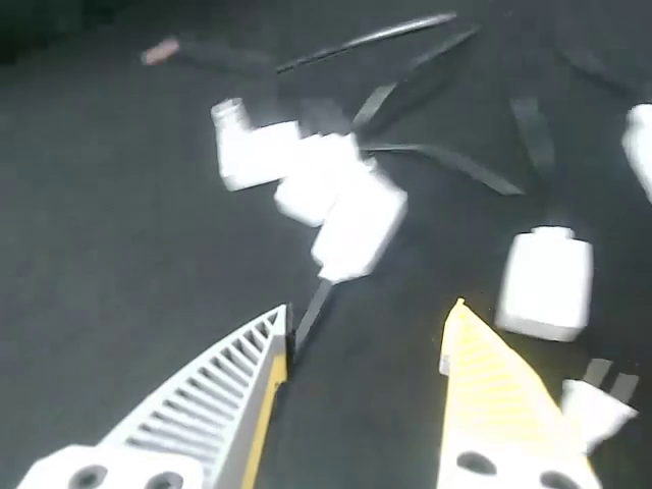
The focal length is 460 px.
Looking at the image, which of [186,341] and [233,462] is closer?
[233,462]

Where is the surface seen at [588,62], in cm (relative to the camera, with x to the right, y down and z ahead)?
(16.6, -10.7, 28.2)

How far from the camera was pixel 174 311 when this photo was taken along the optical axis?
271mm

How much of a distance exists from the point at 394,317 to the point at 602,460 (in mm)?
110

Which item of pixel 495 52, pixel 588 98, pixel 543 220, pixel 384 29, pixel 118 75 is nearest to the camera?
pixel 543 220

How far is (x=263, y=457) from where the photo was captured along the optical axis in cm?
23.0

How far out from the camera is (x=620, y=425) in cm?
20.7

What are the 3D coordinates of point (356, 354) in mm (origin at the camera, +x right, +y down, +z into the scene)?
(21, 60, 241)

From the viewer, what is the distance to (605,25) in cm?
29.0

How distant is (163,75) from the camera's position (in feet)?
1.146

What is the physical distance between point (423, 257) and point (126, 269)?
0.180 metres

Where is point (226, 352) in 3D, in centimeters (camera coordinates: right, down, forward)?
(-2.0, 2.6, 10.5)

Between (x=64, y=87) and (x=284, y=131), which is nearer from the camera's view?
(x=284, y=131)

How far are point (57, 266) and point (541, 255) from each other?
0.285 meters

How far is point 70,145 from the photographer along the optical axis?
0.340 meters

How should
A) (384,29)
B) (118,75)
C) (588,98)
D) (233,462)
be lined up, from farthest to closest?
(118,75) → (384,29) → (588,98) → (233,462)

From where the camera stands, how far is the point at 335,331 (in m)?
0.248

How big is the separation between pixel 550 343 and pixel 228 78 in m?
0.266

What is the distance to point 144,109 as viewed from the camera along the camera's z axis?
340 mm

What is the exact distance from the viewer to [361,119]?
29.8cm

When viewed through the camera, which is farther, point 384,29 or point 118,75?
point 118,75

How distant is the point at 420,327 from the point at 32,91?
13.87 inches

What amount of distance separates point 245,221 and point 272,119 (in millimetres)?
76
